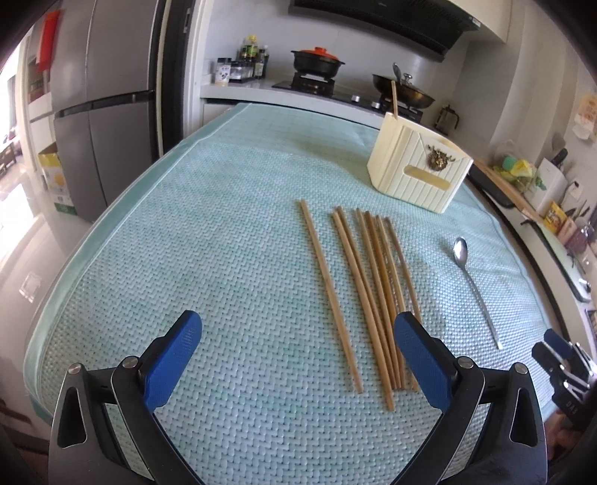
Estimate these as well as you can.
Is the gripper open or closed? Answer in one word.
Open

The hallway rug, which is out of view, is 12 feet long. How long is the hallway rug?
The hallway rug is 12 feet long.

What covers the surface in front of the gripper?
A light blue-green textured cloth or mat covers it.

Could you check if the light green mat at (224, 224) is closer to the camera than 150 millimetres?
nope

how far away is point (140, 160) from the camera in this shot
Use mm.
771 millimetres

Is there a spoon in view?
Yes, a metal spoon.

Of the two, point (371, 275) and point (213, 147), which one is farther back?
point (213, 147)

